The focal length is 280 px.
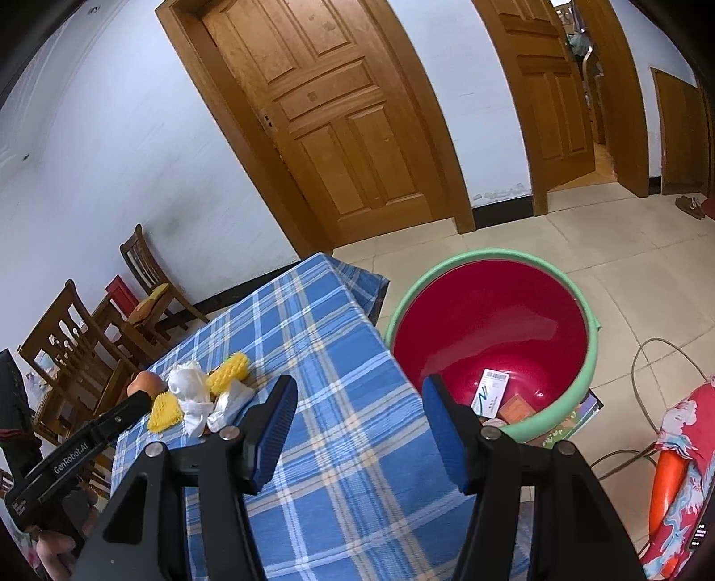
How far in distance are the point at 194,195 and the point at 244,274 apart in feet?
2.02

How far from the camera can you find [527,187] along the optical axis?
1082 mm

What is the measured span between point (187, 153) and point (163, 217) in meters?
0.50

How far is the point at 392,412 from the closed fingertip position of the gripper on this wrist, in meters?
0.11

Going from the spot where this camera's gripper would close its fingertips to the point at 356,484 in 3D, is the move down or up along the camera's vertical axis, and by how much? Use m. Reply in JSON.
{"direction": "down", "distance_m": 0.098}

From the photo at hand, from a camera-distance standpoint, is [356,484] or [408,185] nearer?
[356,484]

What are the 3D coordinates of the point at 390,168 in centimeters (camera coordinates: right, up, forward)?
(17.6, 76.8, 133.7)

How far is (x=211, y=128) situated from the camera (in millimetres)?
1004

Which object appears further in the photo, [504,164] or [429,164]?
[429,164]

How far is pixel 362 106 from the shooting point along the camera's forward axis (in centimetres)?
110.6

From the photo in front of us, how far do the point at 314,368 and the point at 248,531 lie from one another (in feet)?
0.82

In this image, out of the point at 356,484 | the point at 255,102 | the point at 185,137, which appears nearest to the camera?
the point at 356,484

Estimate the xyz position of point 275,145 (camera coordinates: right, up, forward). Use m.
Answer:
(-0.468, 0.936, 1.300)

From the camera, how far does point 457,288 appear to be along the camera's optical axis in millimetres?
360

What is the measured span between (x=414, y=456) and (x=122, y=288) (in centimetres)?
249.4

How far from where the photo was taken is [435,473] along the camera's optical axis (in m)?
0.17

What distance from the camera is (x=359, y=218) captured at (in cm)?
157.8

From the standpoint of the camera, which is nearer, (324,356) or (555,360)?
(324,356)

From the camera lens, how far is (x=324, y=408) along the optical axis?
25.0 cm

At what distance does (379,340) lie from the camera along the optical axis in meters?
0.29

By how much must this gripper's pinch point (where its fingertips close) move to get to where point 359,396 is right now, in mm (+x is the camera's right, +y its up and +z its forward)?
(0, -42, 115)

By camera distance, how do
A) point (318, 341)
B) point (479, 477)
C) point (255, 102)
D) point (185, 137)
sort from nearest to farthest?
point (479, 477)
point (318, 341)
point (185, 137)
point (255, 102)

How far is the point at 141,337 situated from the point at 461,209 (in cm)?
181.7

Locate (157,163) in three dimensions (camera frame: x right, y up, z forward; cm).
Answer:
(-117.9, 86.3, 111.1)

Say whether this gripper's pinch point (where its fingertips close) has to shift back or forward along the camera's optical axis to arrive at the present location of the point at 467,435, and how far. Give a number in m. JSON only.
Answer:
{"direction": "back", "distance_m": 0.053}

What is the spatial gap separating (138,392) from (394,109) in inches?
57.80

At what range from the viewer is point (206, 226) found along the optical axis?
4.677ft
